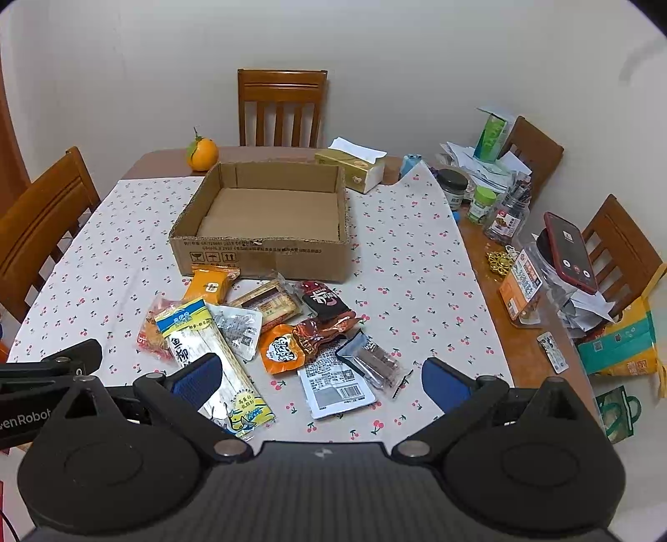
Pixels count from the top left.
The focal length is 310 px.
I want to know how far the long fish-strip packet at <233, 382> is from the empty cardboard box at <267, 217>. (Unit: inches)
Approximately 12.3 in
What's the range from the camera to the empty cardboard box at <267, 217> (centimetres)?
Approximately 53.9 cm
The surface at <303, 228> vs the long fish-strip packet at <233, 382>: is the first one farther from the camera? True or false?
True
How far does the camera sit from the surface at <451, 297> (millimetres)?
Approximately 470 mm
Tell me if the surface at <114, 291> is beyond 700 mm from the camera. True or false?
False
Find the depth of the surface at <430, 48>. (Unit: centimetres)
Approximately 103.2 cm
